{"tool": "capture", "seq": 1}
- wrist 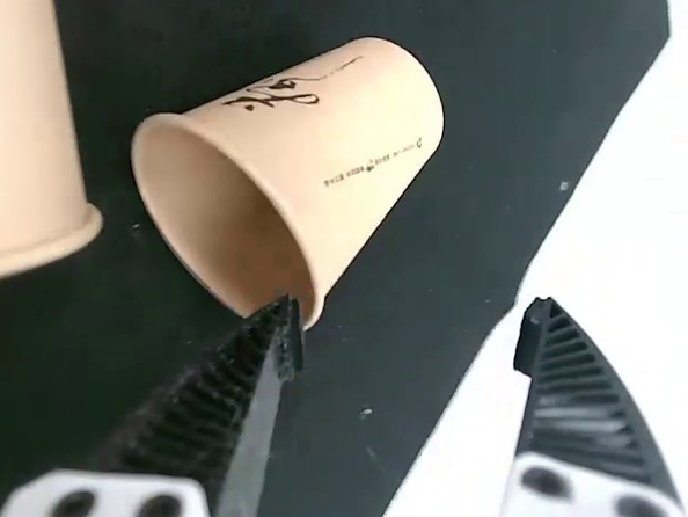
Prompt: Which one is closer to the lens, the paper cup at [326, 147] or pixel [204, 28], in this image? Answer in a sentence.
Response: Comparing the paper cup at [326, 147] and pixel [204, 28], the smaller distance from the camera belongs to the paper cup at [326, 147].

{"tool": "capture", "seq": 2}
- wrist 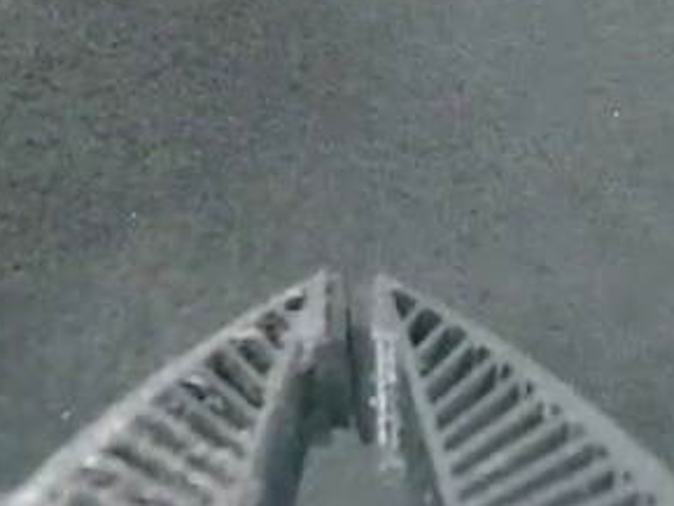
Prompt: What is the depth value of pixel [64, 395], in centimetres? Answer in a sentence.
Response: The estimated depth of pixel [64, 395] from the camera is 21.6 centimetres.

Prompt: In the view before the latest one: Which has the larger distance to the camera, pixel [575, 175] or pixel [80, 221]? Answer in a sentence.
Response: Of pixel [575, 175] and pixel [80, 221], the one sitting further away is pixel [575, 175].

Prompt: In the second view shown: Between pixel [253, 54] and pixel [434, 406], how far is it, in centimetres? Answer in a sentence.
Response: Measured in 3D, the distance from pixel [434, 406] to pixel [253, 54] is 16.6 centimetres.

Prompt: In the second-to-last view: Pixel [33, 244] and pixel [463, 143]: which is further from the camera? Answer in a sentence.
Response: Out of pixel [33, 244] and pixel [463, 143], the one further from the camera is pixel [463, 143].

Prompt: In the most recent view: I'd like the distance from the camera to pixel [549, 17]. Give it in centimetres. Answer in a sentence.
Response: Pixel [549, 17] appears at a camera distance of 27.9 centimetres.

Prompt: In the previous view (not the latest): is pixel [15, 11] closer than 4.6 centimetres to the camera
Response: No

